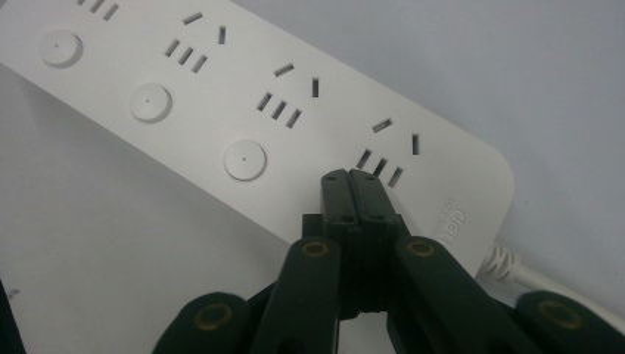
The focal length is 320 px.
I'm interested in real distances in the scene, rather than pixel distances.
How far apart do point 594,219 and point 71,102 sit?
221 mm

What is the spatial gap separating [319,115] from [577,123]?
0.126 meters

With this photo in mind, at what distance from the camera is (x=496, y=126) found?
0.488ft

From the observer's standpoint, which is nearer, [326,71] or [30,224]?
[326,71]

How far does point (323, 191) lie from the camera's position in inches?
3.39

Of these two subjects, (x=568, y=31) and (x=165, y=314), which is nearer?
(x=165, y=314)

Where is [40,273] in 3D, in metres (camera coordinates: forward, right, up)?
(0.137, -0.117, -0.042)

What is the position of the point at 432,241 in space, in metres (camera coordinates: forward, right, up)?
(0.072, 0.027, -0.015)

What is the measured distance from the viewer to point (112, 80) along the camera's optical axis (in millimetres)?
120

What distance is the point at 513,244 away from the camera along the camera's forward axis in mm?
139

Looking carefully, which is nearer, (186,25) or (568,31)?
(186,25)

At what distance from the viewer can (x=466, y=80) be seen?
15.3cm

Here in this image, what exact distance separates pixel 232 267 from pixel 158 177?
0.053 meters

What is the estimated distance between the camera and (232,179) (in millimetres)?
113

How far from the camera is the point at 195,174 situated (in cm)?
11.4

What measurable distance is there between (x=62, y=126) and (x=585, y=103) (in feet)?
0.810

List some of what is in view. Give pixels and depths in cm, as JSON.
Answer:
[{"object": "power strip", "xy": [221, 95], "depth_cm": 11.9}]

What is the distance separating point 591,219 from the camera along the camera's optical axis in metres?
0.141
